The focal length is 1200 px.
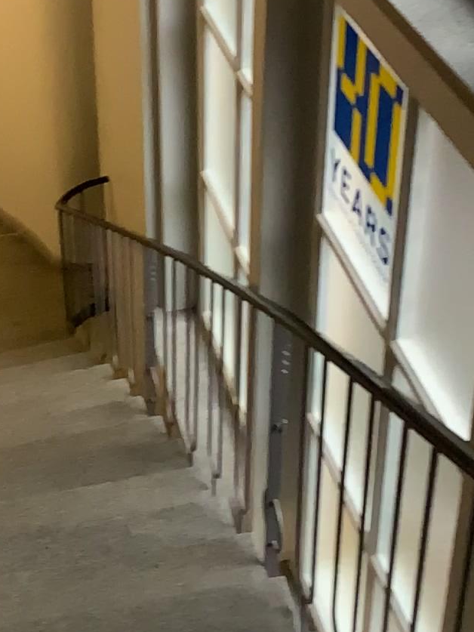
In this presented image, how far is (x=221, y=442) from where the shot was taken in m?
4.46

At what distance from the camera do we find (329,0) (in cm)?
332

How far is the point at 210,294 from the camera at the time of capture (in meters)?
4.33

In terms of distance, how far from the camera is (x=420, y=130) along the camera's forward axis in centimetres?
291

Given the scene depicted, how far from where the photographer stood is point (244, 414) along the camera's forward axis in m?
4.23

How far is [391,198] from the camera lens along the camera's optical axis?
10.5ft

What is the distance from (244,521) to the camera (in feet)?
13.0

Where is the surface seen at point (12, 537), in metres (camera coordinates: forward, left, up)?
(3.94, 0.71, -0.70)

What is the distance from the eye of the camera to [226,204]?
4.12m

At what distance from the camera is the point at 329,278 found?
3.87 metres
